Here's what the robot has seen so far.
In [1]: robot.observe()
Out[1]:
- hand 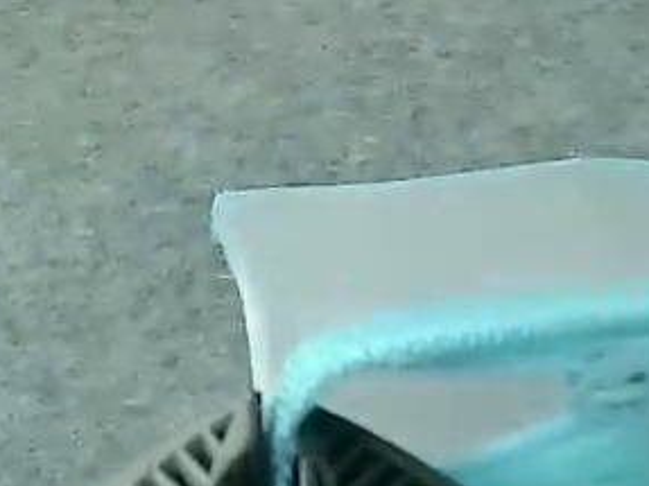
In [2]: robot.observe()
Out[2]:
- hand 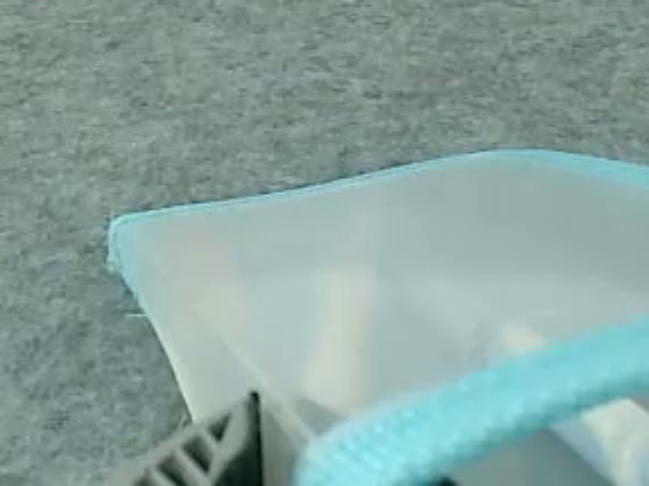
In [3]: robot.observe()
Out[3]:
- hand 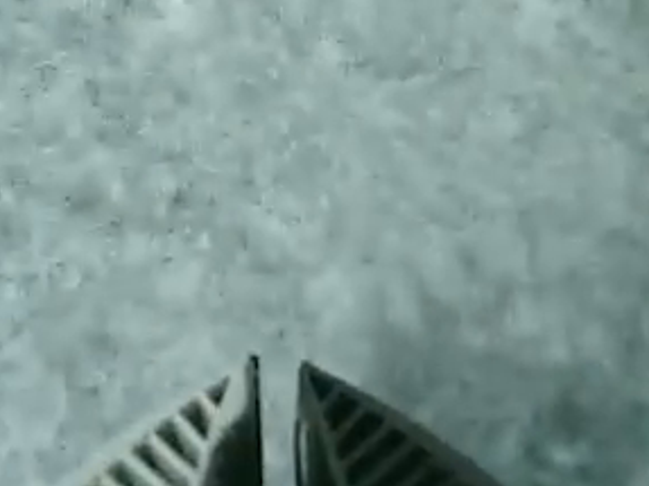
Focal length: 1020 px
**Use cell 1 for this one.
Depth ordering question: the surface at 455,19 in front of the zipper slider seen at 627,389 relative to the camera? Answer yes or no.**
no

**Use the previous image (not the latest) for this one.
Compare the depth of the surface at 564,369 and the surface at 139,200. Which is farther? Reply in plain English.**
Farther: the surface at 139,200

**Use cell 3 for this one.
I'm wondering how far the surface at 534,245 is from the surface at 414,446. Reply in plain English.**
The distance is about 2.3 inches.

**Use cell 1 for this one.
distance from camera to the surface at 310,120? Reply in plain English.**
14.9 inches.

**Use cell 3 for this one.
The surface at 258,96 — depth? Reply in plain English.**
6.7 inches, roughly.

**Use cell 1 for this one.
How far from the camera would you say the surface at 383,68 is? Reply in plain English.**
I'd estimate 15.5 inches.

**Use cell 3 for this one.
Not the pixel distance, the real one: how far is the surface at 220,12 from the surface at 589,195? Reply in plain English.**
That's roughly 2.7 inches.

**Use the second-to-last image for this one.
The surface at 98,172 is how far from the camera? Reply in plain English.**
I'd estimate 13.7 inches.

